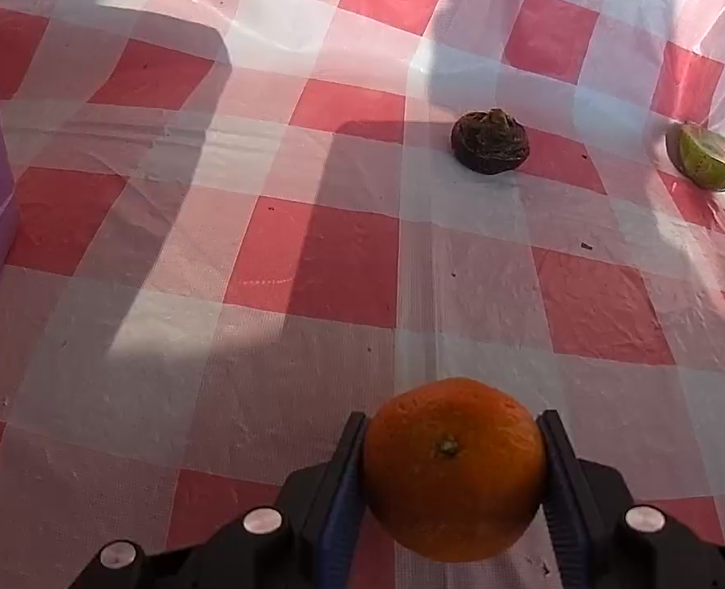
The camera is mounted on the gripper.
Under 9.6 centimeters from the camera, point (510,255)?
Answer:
no
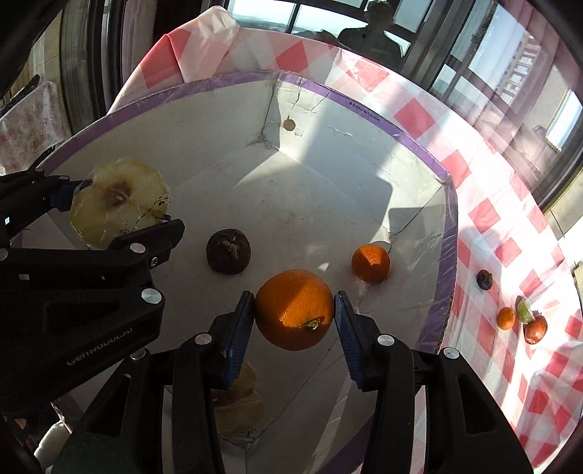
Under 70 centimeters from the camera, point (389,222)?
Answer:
yes
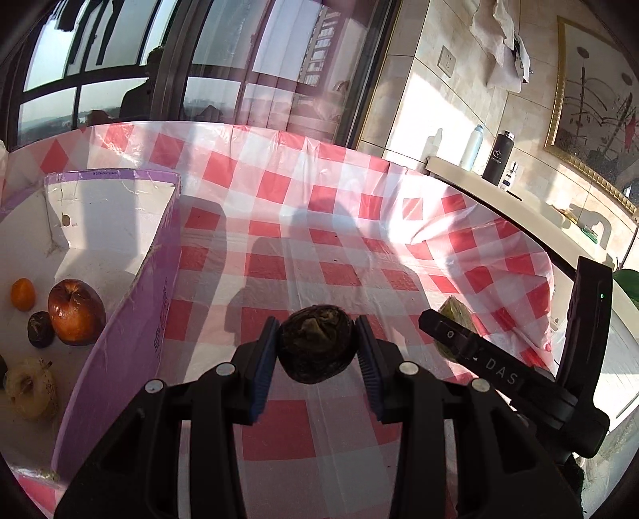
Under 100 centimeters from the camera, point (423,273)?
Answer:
yes
